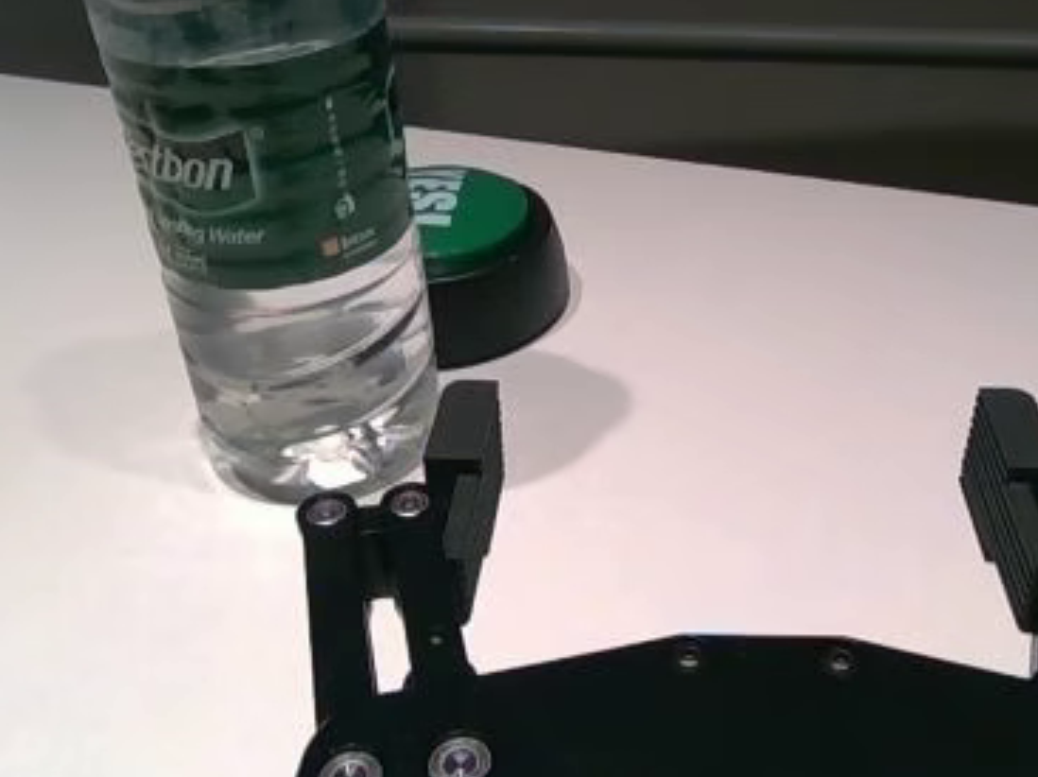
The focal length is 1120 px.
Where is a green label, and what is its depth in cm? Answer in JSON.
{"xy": [268, 165], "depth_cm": 23.3}
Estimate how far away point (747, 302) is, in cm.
36.9
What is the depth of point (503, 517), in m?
0.280
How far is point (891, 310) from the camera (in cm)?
36.3
